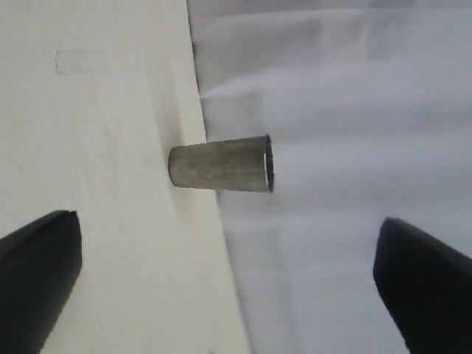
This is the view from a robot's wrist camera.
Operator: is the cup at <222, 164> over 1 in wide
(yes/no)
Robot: yes
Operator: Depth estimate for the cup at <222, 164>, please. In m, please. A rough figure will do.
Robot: 0.51 m
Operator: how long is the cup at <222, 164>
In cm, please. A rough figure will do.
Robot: 16 cm
